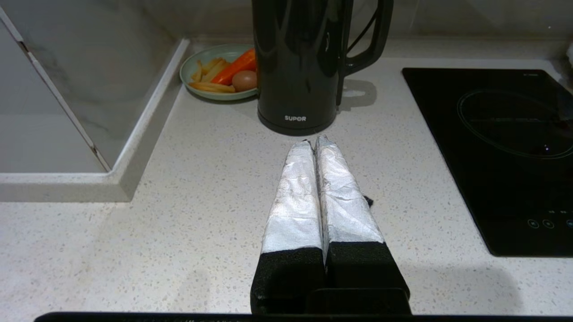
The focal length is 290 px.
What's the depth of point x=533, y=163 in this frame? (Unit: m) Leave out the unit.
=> 0.442
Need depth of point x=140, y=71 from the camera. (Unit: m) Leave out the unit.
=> 0.453
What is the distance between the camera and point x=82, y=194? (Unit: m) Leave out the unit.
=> 0.385
